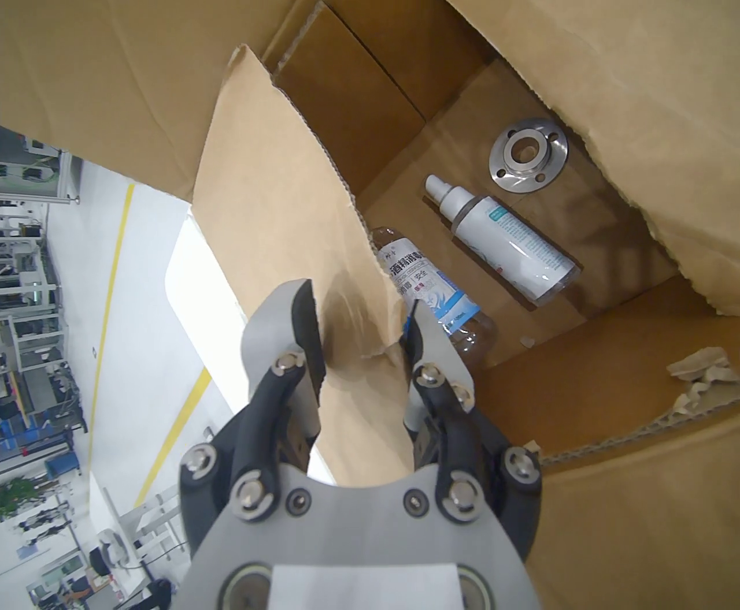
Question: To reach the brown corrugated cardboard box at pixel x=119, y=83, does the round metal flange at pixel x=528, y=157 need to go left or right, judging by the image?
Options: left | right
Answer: left

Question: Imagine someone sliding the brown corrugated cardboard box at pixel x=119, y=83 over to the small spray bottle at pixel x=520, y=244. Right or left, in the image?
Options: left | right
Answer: right

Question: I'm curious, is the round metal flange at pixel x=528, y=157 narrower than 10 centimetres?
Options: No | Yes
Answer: Yes

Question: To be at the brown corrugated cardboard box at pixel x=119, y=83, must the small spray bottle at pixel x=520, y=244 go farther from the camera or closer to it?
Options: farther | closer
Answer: closer

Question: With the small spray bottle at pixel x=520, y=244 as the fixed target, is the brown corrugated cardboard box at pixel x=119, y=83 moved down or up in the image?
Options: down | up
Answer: down

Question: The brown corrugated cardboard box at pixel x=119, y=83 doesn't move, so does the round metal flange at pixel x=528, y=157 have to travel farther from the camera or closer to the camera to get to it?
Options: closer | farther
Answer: closer

